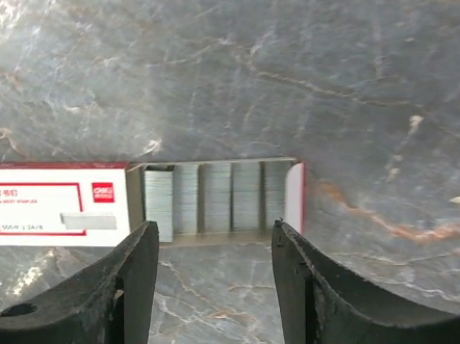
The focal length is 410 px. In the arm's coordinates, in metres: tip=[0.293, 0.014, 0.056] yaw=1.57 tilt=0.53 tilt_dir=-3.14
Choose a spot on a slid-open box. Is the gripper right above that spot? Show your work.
Slid-open box: pixel (213, 202)
Where the gripper would land: (214, 187)
Error right in the image ≈ 0.000 m
Error up in the image ≈ -0.007 m
Image right, in the arm's axes = (cos(yaw), sin(yaw)) = (cos(1.57), sin(1.57)) = (0.001, 1.000)
Image up, in the arm's axes = (-sin(yaw), cos(yaw)) = (-1.000, 0.001)
Move = error right × image right + error up × image up = 0.000 × (0.001, 1.000) + (-0.007) × (-1.000, 0.001) = (0.007, 0.000) m
Goal = tip + move = (0.293, 0.014) + (0.007, 0.000) = (0.300, 0.014) m
Distance to move = √(0.007² + 0.000²) = 0.007 m
Lined up (within 0.02 m)? 0.007 < 0.02, so yes
